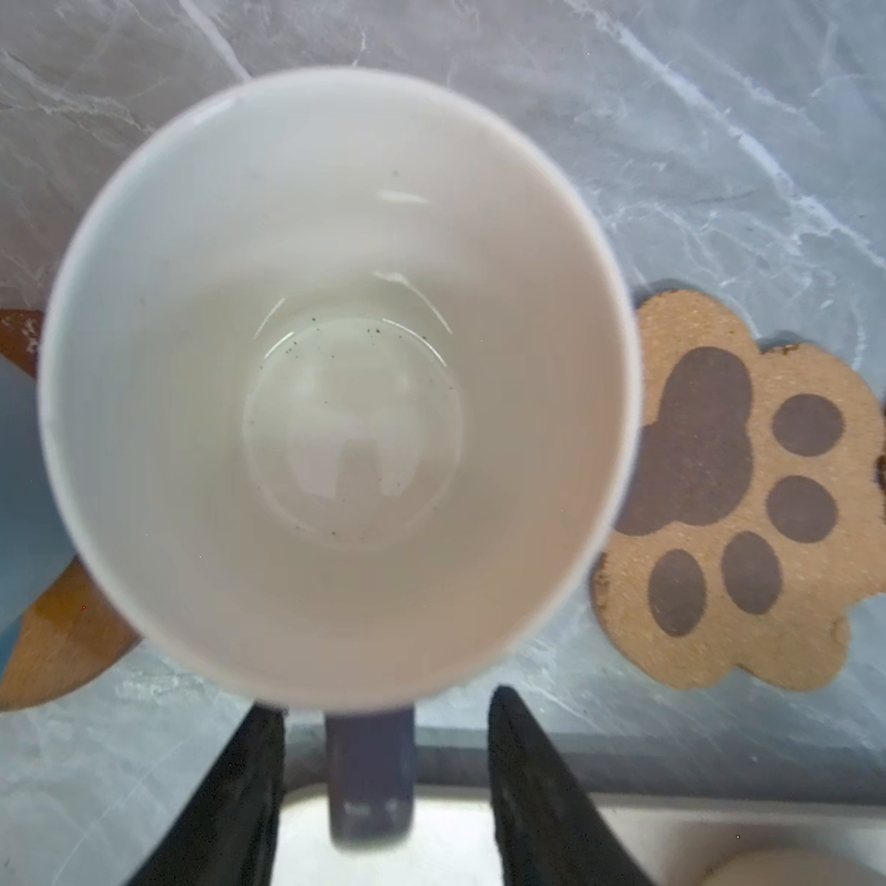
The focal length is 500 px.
the plain white cup at <340, 392> breadth (meters): 0.085
the plain white cup at <340, 392> depth estimate (meters): 0.150
sensor-to-brown disc at <74, 638> distance (meters): 0.145
